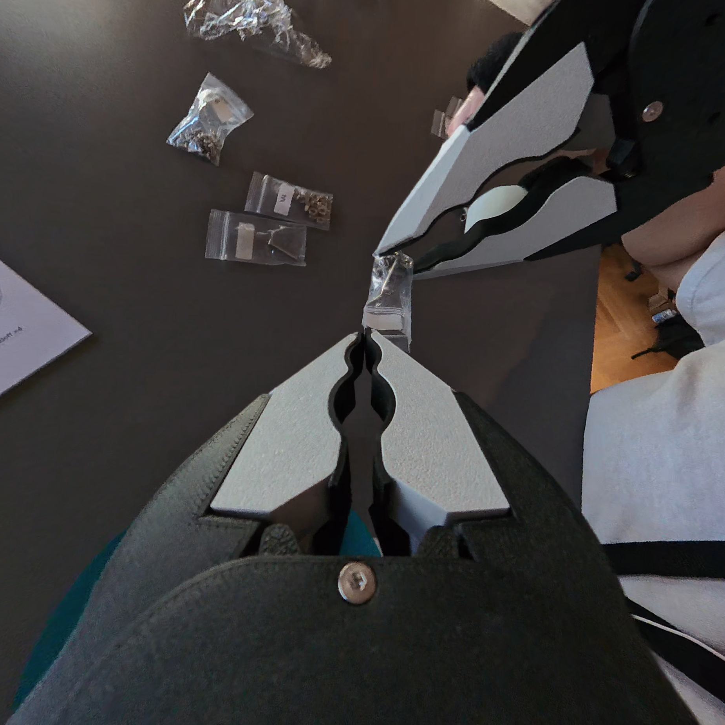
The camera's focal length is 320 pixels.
- Which of the surface at column 454, row 176 and the surface at column 319, row 396 is at the front, depth-wise?
- the surface at column 319, row 396
- how far away is the surface at column 490, row 442 from the camera in this shot
- about 7.9 cm
- So how far away from us is the surface at column 437, row 255 in this picture?
- about 16.2 cm
- Give the 3D distance separating the surface at column 437, row 255 and the surface at column 490, row 442.
- about 11.3 cm
- Find the depth of the surface at column 309, row 270.
- about 22.4 cm
- Less than 13 cm from the camera: is that where the surface at column 167, row 262 is? Reply YES or NO.
- NO
- is the camera less than 8.8 cm away from the surface at column 716, row 403
Reply YES or NO.
- NO
